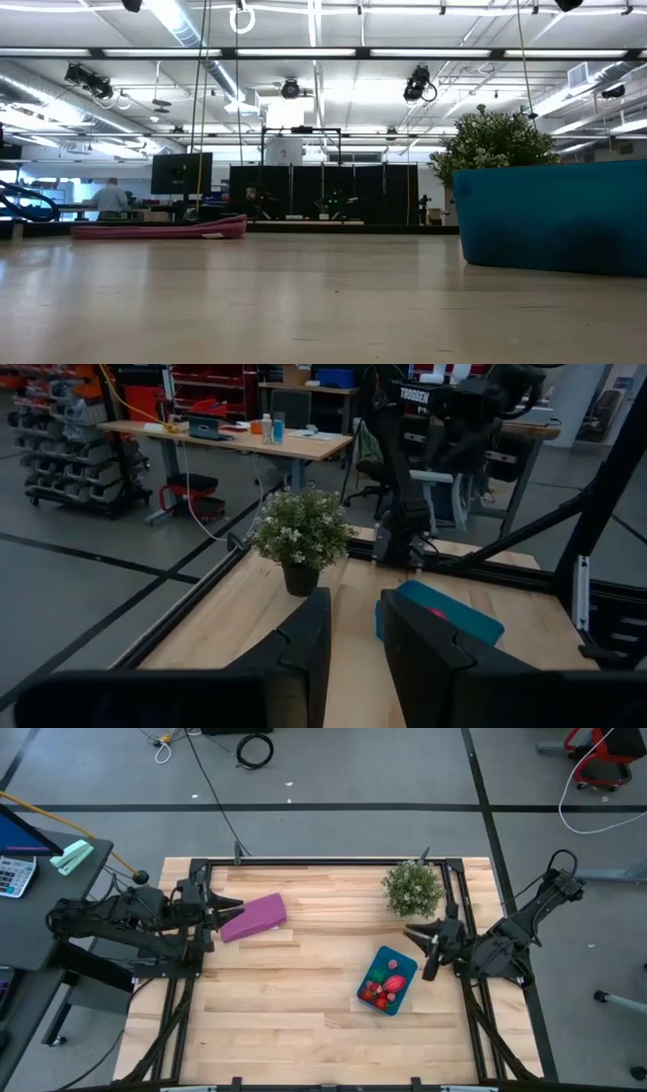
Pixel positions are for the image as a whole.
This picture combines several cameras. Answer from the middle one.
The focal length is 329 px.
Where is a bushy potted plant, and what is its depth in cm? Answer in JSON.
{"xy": [299, 530], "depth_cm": 57.4}
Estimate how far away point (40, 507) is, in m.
3.131
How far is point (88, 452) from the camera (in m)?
2.795
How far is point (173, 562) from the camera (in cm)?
245.3
